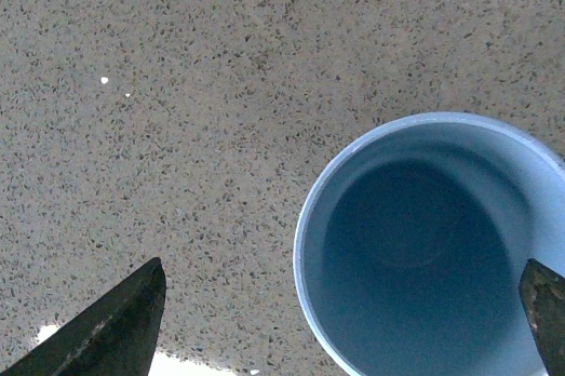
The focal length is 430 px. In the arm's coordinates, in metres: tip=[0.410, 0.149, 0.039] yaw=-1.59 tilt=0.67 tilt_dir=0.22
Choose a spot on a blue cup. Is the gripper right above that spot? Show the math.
Blue cup: pixel (425, 219)
Spot straight below the gripper: (355, 254)
Offset right in the picture: about 0.034 m
Offset up in the picture: about 0.018 m
Picture right, in the arm's axes = (cos(yaw), sin(yaw)) = (cos(-1.59), sin(-1.59)) = (-0.019, -1.000)
Picture up, in the arm's axes = (-sin(yaw), cos(yaw)) = (1.000, -0.019)
Move = offset right * picture right + offset up * picture up = 0.034 * (-0.019, -1.000) + 0.018 * (1.000, -0.019) = (0.017, -0.034) m
Goal = tip + move = (0.410, 0.149) + (0.017, -0.034) = (0.427, 0.115) m
Distance to move = sqrt(0.017^2 + (-0.034)^2) = 0.038 m
Lined up (within 0.02 m)? 0.038 >= 0.02, so no
